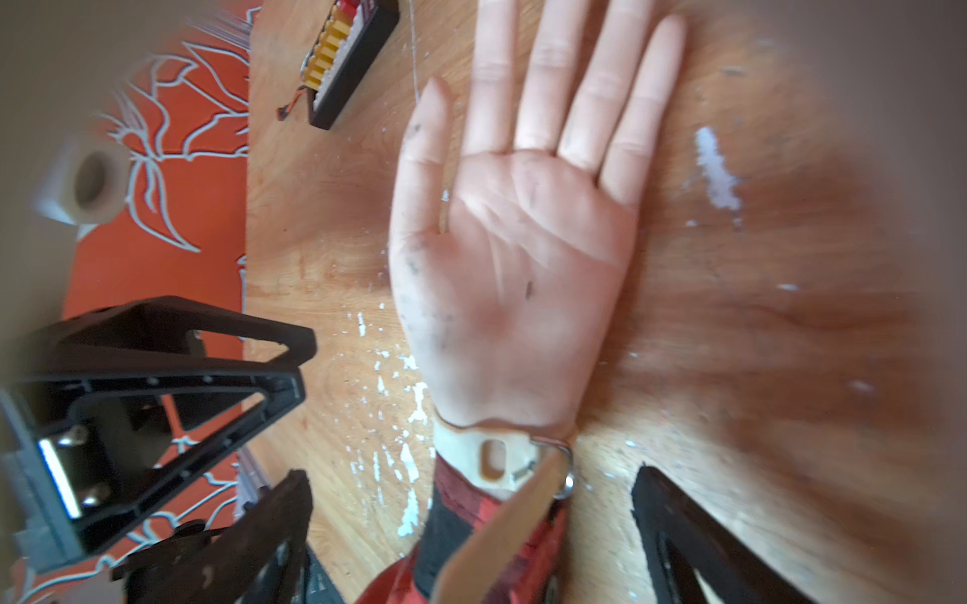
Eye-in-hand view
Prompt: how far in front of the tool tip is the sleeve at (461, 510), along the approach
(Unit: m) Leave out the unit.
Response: 0.018

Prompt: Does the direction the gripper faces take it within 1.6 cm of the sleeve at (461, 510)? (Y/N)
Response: N

